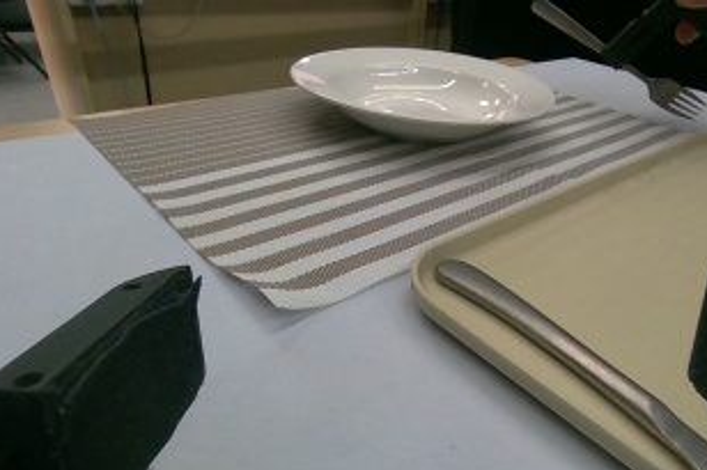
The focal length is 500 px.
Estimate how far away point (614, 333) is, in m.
0.211
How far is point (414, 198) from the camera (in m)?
0.307
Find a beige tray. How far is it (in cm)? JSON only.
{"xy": [607, 253], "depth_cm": 26.6}
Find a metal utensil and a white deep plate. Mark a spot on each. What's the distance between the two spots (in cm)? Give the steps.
Metal utensil: at (671, 97), depth ≈ 46.0 cm
White deep plate: at (423, 95), depth ≈ 46.2 cm
Difference across the image ≈ 23.1 cm
Depth difference = 46.2 - 46.0 = 0.2 cm
Total distance = √(difference across the image² + depth difference²) = √(23.1² + 0.2²) = 23.1 cm
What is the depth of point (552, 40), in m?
1.344
